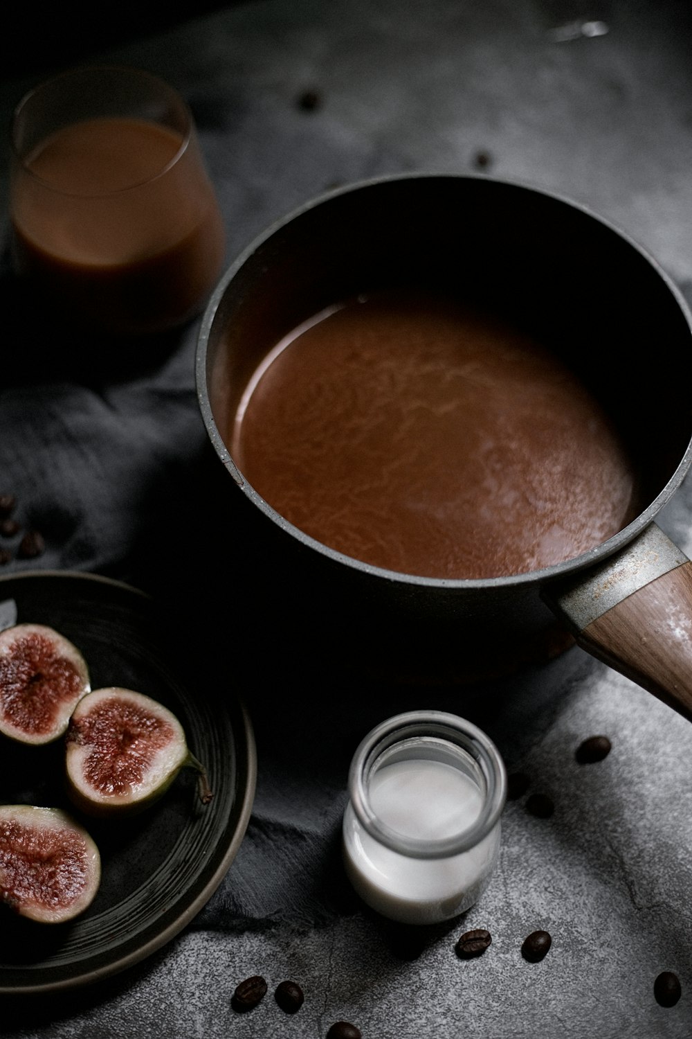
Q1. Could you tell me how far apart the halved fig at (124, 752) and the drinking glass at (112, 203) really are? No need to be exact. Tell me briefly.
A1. roughly 21 cm

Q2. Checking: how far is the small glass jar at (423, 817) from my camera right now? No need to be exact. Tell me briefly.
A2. 56 cm.

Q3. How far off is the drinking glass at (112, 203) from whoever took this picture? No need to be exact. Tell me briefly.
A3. Roughly 61 cm from the viewpoint.

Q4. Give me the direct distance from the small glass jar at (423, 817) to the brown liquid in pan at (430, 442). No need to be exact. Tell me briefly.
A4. 15 cm or so.

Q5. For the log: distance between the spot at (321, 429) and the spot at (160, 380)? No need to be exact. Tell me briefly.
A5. Approximately 8 cm.

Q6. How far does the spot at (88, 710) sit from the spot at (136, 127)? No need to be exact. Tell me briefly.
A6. It comes to 24 cm.

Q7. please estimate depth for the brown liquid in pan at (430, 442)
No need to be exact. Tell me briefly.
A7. Looks like 63 cm.

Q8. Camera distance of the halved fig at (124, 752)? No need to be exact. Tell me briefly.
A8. Approximately 57 cm.

